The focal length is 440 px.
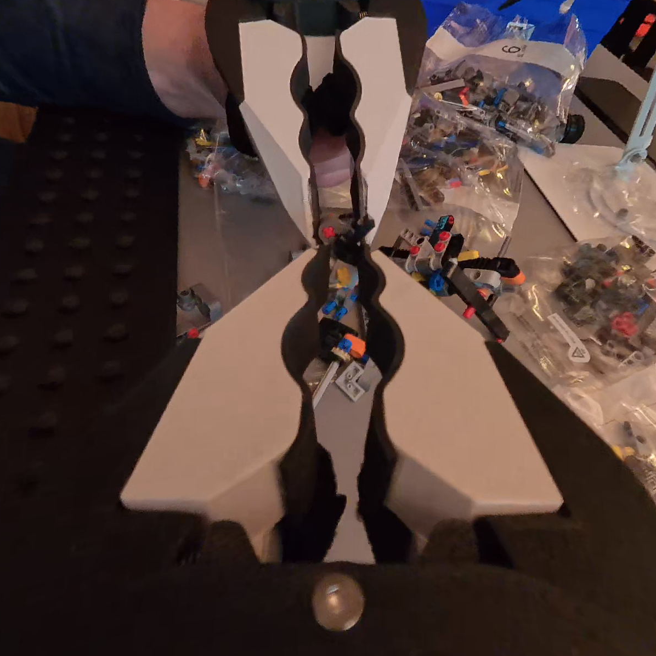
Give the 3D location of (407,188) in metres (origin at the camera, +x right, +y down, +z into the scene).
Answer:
(0.066, -0.115, 0.350)

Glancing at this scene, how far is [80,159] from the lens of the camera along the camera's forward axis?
0.977 feet

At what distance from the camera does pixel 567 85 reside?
0.45 metres

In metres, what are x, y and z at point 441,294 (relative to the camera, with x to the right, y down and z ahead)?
(0.068, -0.021, 0.257)

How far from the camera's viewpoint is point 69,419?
0.20m

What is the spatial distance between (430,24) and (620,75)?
325 mm

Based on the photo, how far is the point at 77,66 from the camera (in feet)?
0.94

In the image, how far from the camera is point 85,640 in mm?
50

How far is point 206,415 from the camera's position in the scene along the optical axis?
78mm

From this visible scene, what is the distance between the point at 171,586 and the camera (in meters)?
0.05

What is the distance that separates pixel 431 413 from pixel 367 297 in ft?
0.17

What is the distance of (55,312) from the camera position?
229mm

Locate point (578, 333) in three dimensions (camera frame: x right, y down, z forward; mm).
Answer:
(174, 3, 299)

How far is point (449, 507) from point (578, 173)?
444 mm

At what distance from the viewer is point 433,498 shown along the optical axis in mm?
69
